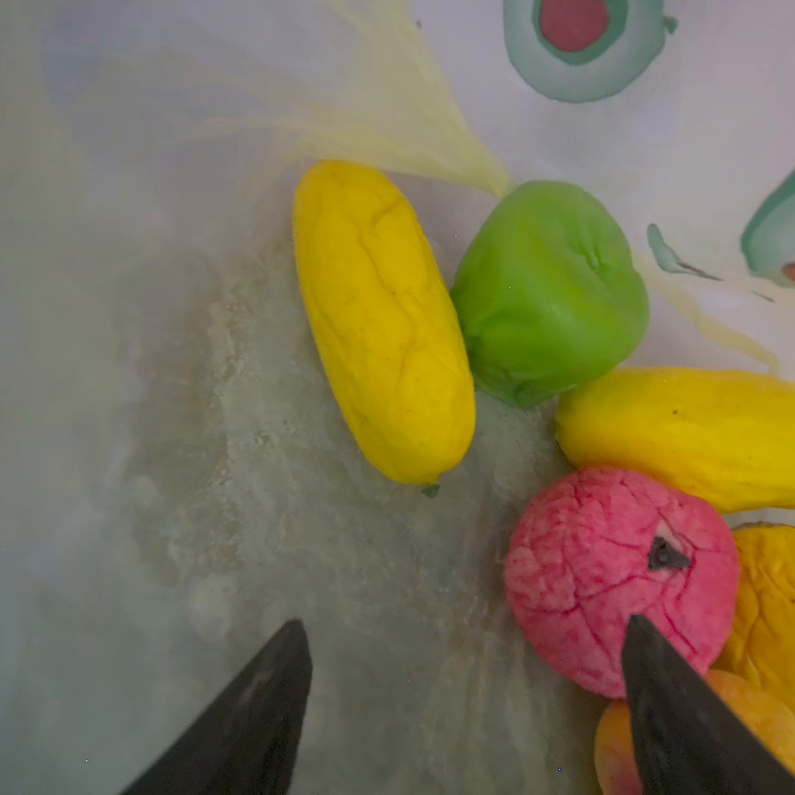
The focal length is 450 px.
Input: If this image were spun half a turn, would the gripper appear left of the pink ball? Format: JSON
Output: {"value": "no"}
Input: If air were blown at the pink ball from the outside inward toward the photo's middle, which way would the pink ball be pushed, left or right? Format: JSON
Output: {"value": "left"}
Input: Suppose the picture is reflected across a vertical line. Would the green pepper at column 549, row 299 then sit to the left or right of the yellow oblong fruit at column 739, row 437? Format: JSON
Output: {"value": "right"}
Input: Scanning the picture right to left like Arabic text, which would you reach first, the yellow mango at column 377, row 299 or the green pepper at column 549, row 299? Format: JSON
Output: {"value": "the green pepper"}
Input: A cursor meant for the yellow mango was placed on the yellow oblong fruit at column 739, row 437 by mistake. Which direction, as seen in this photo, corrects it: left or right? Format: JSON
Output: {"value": "left"}
